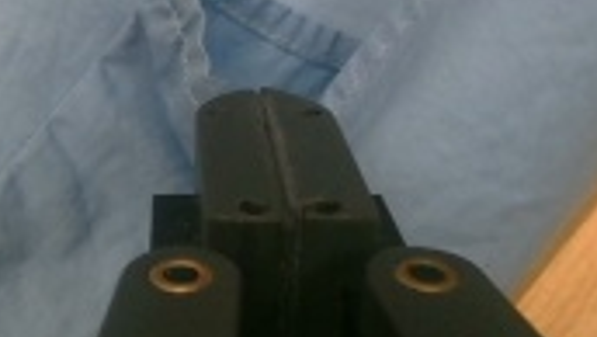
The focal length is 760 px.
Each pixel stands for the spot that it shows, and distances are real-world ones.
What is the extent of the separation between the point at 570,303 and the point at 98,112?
0.086 meters

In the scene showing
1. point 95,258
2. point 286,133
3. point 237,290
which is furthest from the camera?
point 95,258

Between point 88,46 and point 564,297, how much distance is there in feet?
0.317

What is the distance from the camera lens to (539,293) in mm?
124

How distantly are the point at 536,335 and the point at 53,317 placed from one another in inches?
2.86

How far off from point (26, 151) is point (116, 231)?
0.84 inches

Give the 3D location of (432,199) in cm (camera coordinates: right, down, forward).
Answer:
(2.0, 0.5, 12.1)

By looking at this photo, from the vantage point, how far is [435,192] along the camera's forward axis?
121mm

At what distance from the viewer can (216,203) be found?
0.082 meters

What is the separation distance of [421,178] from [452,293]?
0.050 m

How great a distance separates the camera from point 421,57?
138 millimetres

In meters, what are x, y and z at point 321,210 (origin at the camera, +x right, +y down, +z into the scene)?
(0.002, 0.004, 0.084)

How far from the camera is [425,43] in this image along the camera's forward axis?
0.140 m

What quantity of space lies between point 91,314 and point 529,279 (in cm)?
6.6

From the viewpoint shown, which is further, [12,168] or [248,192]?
[12,168]

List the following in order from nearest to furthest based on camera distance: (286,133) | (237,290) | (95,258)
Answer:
1. (237,290)
2. (286,133)
3. (95,258)

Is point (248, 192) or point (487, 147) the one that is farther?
point (487, 147)

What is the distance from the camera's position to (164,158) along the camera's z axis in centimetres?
13.1

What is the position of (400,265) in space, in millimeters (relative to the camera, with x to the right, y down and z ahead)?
(10, 9, 77)

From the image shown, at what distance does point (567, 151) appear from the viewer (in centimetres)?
12.8

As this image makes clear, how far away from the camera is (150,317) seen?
2.65 inches

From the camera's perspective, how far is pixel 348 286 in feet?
0.268
